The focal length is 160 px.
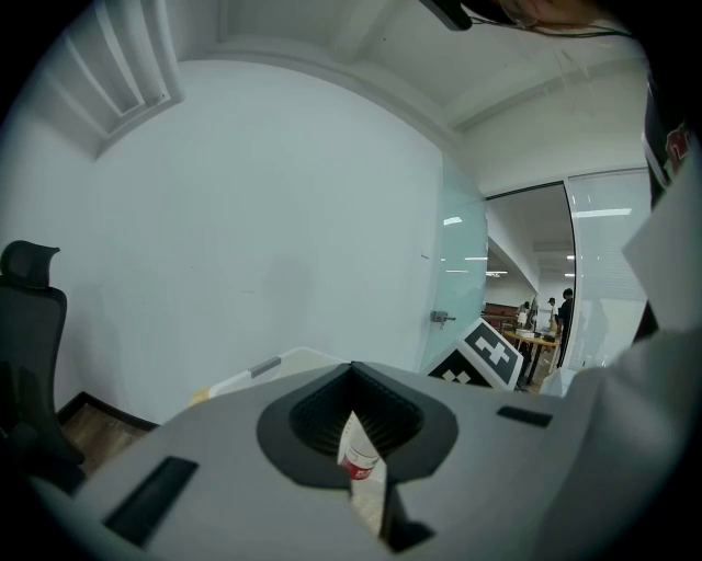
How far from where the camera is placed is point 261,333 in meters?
0.716

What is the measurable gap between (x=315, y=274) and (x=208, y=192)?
0.650m

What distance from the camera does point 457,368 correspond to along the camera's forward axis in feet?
0.353

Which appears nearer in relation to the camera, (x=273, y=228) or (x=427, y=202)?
(x=273, y=228)

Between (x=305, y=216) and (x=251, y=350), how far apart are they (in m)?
0.703

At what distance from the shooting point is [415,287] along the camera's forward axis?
110.5cm

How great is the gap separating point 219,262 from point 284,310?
371 mm

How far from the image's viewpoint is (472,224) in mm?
1299

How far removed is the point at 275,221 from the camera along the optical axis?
0.712m

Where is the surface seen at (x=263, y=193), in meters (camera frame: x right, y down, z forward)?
(-0.405, -0.417, 0.676)

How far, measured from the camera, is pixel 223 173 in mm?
582

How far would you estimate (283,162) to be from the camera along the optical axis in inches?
27.37

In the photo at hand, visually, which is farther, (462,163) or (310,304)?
(462,163)

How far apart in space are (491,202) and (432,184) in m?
1.274

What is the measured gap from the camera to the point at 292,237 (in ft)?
2.465

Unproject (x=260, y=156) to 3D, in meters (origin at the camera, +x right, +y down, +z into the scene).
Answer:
(-0.441, -0.621, 0.644)

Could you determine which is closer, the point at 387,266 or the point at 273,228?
the point at 273,228
